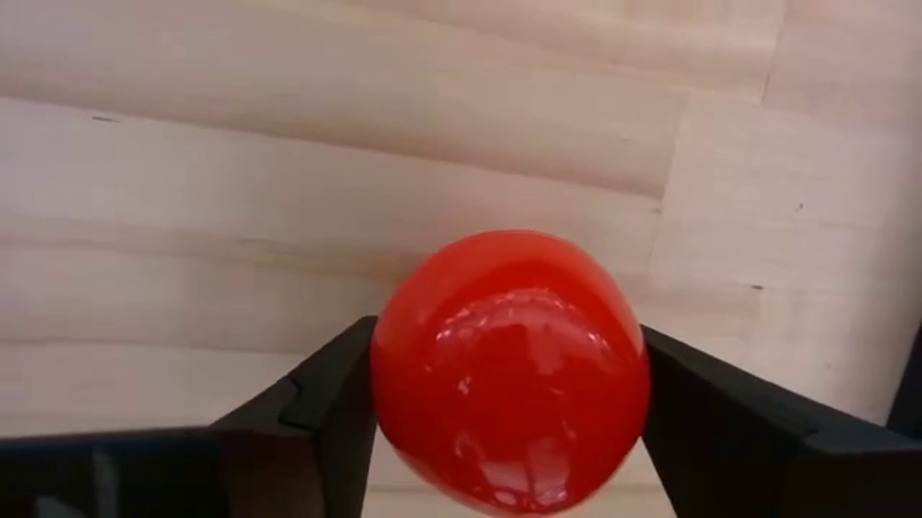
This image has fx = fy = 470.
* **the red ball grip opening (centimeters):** 5.1
